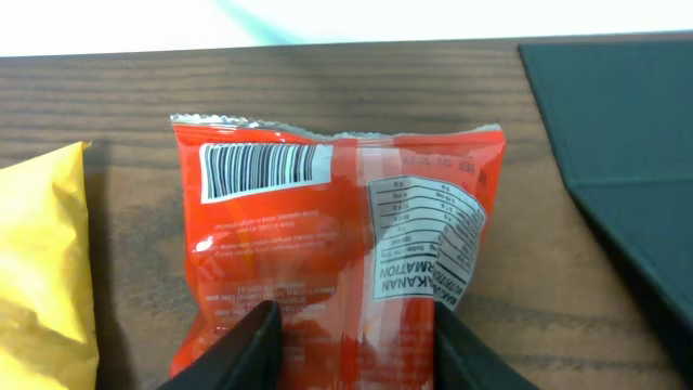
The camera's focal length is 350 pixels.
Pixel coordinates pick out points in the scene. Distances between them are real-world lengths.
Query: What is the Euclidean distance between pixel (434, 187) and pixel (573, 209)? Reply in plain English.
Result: ~3.7 inches
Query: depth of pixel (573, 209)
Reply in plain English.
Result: It's about 5.7 inches away.
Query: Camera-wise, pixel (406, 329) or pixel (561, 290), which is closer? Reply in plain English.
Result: Pixel (406, 329) sits closer.
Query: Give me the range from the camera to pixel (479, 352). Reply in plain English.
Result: I'd estimate 2.6 inches.
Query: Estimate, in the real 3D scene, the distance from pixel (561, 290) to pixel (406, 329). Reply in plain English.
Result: That's roughly 3.3 inches.
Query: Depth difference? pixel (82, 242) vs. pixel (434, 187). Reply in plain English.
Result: Just about 1.3 inches.
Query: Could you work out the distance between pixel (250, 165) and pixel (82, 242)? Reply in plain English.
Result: It's about 3.0 inches.
